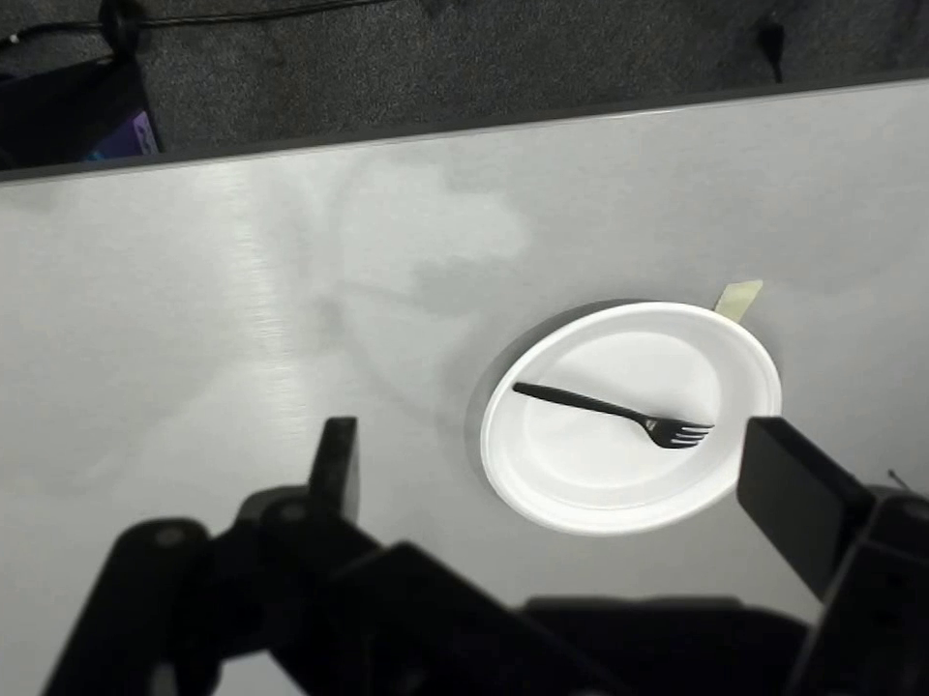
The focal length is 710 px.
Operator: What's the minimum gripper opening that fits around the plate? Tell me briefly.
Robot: Looks like 22.5 centimeters.
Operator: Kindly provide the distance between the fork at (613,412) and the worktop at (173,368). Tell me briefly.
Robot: Straight line: 33.4 centimeters.
